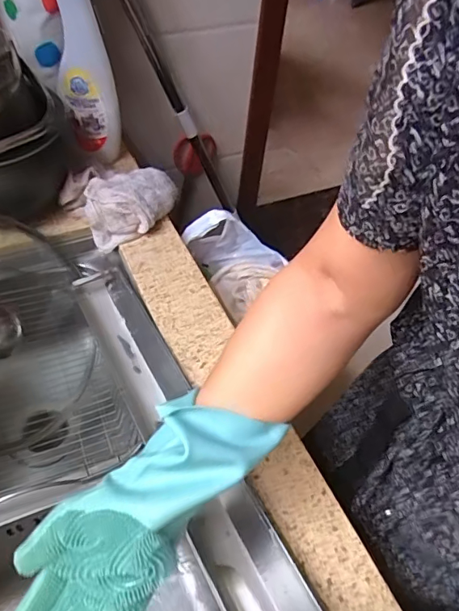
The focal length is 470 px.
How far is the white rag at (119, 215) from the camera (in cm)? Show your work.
Opposite edges: (60, 199), (178, 199)
Actual size ~ 17.3 cm
Size in pixels = 178 - 60 = 118 px
Distance = focal length * actual size / size in pixels = 470 * 17.3 / 118 = 68.9 cm
